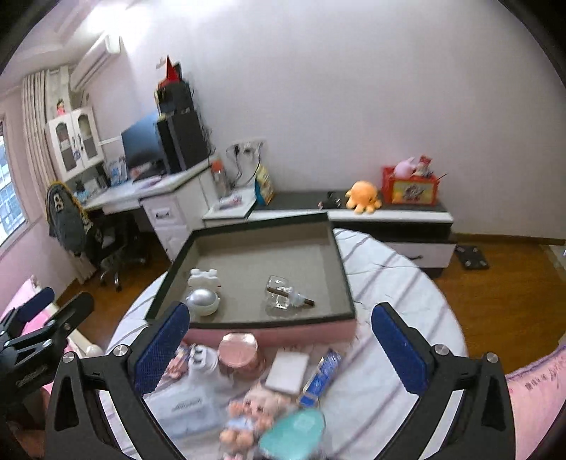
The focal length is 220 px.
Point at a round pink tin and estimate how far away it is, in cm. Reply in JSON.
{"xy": [239, 354], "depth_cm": 21.2}
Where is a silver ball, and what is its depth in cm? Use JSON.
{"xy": [202, 301], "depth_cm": 29.2}
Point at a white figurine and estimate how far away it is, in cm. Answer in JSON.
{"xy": [203, 278], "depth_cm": 31.2}
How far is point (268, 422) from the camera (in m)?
0.156
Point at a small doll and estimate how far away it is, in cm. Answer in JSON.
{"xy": [248, 410], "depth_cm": 16.9}
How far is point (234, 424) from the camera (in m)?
0.155
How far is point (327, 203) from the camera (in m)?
1.168
